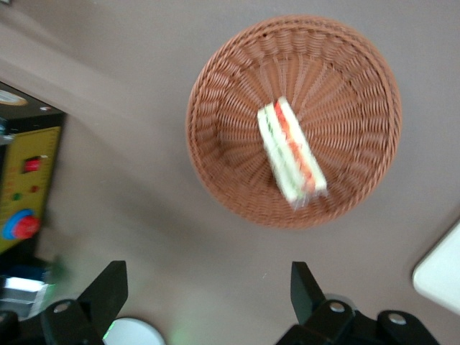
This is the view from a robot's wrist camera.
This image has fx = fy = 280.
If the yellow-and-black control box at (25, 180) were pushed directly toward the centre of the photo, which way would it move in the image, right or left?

Right

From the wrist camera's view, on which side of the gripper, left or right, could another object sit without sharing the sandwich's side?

Left

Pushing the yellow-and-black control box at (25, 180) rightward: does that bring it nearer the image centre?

Yes

